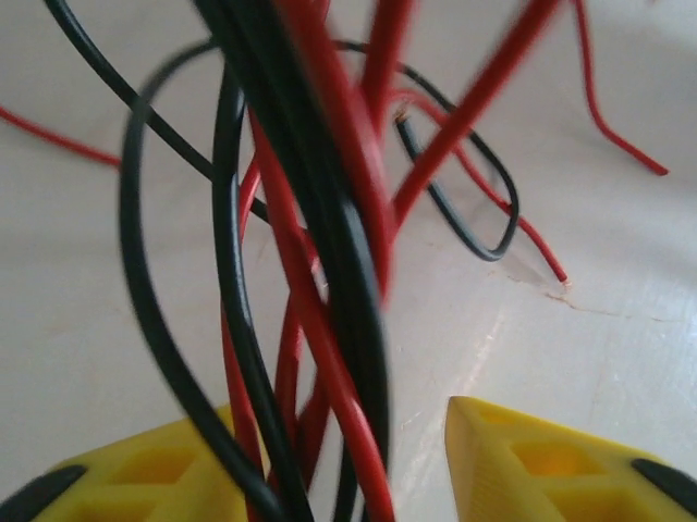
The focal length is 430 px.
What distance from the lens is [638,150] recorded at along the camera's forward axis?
17.8 cm

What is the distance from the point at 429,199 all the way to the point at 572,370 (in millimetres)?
80

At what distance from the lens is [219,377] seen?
0.129m

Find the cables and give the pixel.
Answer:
(327, 271)

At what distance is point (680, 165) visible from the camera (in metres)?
0.182

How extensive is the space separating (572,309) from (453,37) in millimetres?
116

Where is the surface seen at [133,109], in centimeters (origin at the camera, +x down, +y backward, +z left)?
(-4.8, -13.4, 6.8)

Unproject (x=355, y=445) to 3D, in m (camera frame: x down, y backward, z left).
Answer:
(0.028, -0.064, -0.001)

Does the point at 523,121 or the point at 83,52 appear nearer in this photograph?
the point at 83,52

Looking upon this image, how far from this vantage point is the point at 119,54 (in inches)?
5.55

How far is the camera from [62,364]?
12.1 centimetres

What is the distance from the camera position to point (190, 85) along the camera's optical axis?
14.4 cm

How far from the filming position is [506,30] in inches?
6.98

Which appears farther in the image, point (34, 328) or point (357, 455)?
point (34, 328)

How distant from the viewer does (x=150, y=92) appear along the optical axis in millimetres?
136

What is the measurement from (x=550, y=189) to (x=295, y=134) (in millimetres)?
142

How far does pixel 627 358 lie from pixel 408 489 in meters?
0.096

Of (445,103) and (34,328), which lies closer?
(34,328)
